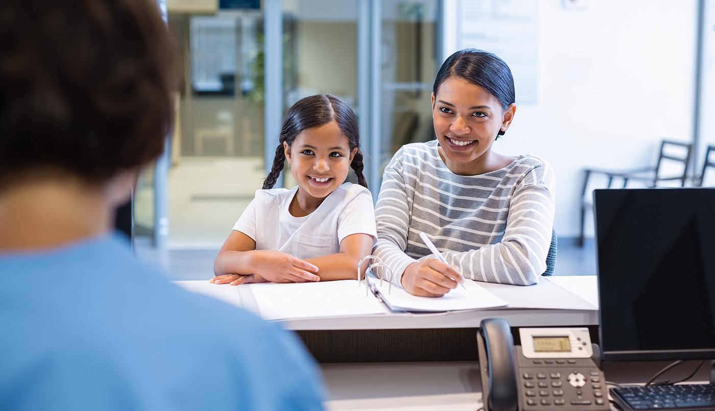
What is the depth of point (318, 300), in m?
1.427
